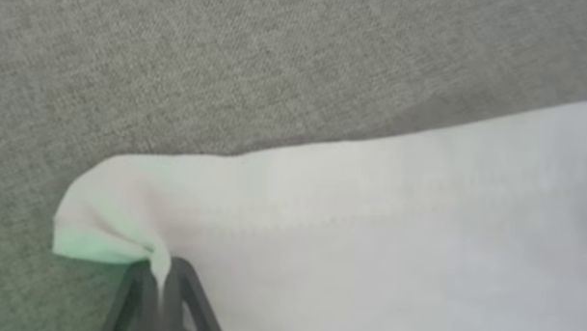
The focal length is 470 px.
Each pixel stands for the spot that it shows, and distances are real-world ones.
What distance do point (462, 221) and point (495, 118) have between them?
0.102ft

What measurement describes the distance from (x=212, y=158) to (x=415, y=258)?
54 millimetres

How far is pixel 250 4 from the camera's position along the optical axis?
13.3 cm

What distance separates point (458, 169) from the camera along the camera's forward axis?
0.132m

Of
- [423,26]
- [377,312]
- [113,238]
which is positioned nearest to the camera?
[113,238]

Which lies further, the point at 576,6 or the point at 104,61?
the point at 576,6

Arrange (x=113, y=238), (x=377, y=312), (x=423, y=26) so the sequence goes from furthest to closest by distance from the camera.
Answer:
1. (x=423, y=26)
2. (x=377, y=312)
3. (x=113, y=238)

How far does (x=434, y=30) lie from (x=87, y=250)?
115mm

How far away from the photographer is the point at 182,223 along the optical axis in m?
0.104

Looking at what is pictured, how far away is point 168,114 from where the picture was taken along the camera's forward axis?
0.112 meters

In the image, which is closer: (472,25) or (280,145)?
(280,145)

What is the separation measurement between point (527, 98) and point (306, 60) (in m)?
0.066

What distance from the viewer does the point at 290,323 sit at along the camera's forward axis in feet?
0.344

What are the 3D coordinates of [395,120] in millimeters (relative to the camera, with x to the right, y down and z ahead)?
(25, -12, 134)

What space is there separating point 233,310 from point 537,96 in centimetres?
10.8

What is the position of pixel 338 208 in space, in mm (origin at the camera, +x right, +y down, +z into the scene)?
(10, 10, 119)

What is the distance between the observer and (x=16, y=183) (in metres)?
0.092

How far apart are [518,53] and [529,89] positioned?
1.2cm

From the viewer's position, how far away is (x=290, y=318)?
10.5cm

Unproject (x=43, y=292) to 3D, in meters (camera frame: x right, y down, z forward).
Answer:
(-0.050, 0.026, 0.087)

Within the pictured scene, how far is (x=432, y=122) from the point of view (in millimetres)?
139

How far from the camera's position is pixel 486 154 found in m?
0.135

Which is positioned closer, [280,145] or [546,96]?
[280,145]
